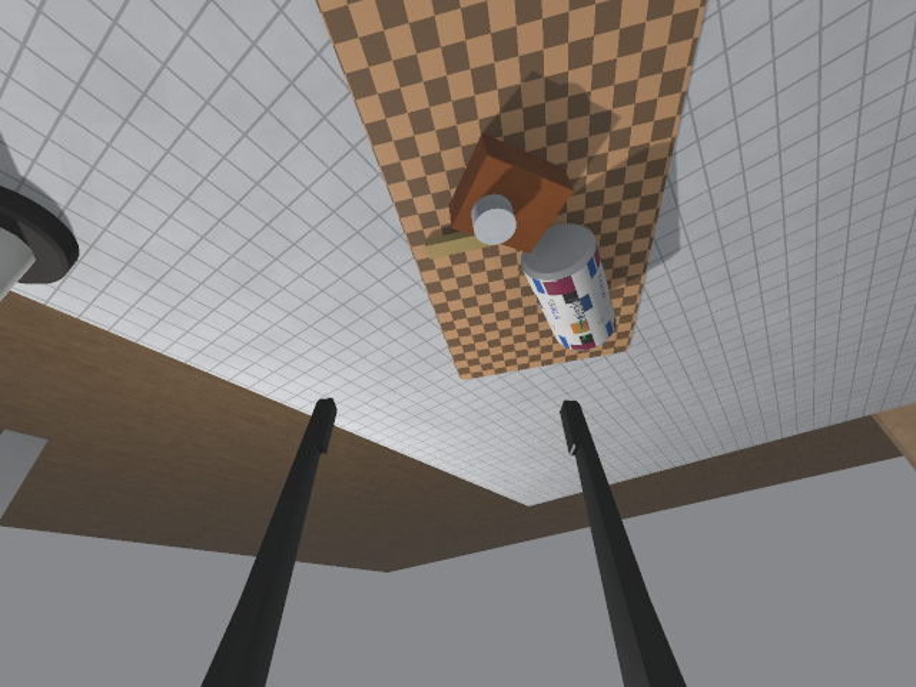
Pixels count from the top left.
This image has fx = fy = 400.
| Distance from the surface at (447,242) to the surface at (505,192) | 7.9 cm |
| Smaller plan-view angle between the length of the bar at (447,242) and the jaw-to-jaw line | 13° |
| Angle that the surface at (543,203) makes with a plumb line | 90° |
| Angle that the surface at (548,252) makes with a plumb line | 0° |
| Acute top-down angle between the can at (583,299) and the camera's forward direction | 23° |
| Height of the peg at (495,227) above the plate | 1.9 cm |
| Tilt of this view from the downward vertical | 52° |
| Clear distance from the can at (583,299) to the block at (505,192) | 0.5 cm |
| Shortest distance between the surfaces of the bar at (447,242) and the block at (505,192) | 0.4 cm |
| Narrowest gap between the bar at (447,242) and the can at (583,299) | 2.5 cm |
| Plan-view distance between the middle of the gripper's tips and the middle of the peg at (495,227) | 7.4 cm |
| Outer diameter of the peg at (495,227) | 3.2 cm |
